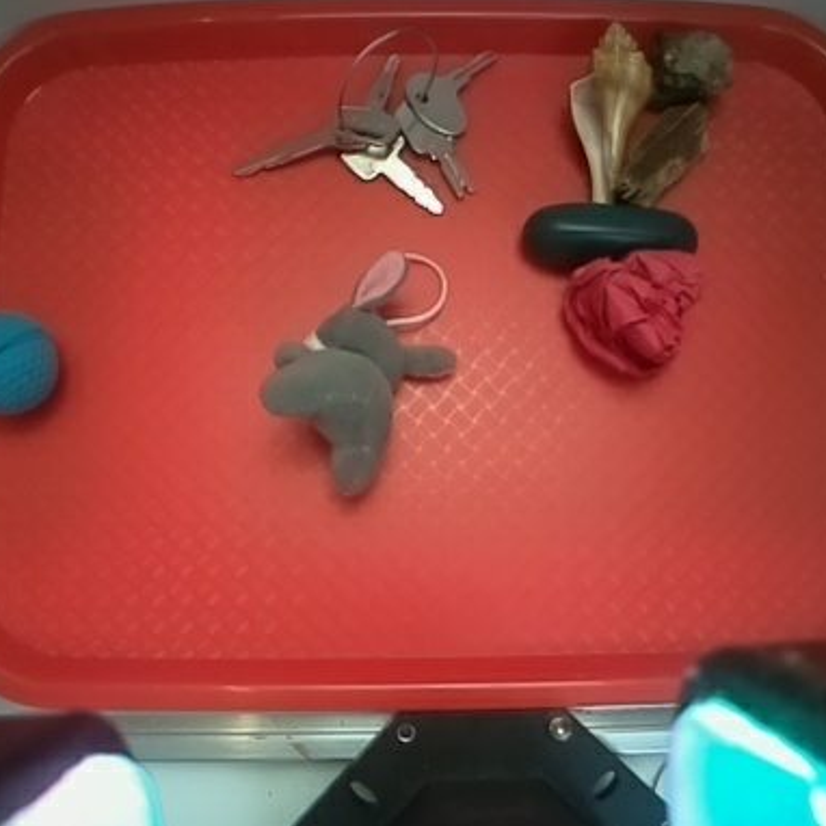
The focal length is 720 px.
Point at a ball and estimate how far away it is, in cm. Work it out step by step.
Pixel: (5, 362)
Endpoints: (5, 312), (5, 416)
Size in pixels = 416 - 312 = 104 px
Physical size ≈ 4.3 cm
Depth = focal length × physical size / size in pixels = 720 × 4.3 / 104 = 29.8 cm
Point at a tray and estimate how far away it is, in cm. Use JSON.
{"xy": [411, 606], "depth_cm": 30.3}
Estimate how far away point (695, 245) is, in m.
0.310
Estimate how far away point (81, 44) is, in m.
0.311
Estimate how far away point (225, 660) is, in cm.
29.8
